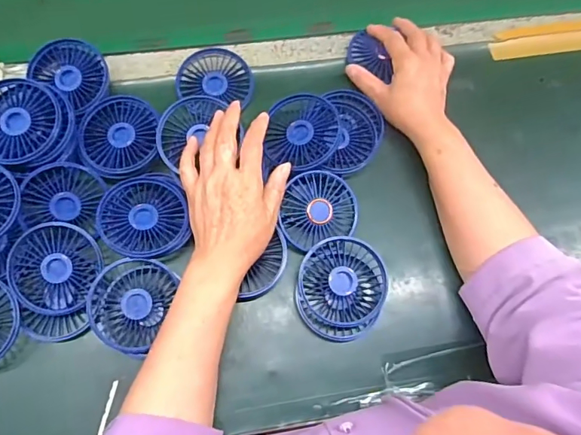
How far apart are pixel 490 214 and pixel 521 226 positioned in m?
0.030

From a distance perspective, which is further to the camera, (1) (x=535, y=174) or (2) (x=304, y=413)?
(1) (x=535, y=174)

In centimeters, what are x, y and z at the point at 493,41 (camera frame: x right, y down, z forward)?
(25.0, -21.8, 58.1)

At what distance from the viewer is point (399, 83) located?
0.505 metres

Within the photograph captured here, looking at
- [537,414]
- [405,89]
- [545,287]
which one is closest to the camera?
[537,414]

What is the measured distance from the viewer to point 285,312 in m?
0.467

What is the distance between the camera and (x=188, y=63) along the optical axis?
20.68 inches

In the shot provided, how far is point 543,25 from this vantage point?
585 millimetres

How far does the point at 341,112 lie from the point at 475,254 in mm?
210

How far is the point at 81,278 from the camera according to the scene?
444mm

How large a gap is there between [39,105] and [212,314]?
0.274m

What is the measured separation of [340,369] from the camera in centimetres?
45.8

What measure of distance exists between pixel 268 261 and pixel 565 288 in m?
0.267

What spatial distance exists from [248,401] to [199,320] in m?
0.103

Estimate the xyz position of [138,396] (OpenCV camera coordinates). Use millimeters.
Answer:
(-130, 152, 378)

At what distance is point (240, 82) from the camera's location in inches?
20.84

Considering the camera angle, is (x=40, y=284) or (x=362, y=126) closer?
(x=40, y=284)

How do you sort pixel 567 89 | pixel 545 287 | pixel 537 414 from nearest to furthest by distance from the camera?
pixel 537 414 < pixel 545 287 < pixel 567 89

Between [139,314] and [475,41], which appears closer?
[139,314]

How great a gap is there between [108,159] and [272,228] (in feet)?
0.623

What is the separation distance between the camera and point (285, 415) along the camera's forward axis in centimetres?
43.8

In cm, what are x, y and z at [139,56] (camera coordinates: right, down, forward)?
(-18.0, -19.3, 53.0)

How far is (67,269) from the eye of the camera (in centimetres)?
43.4
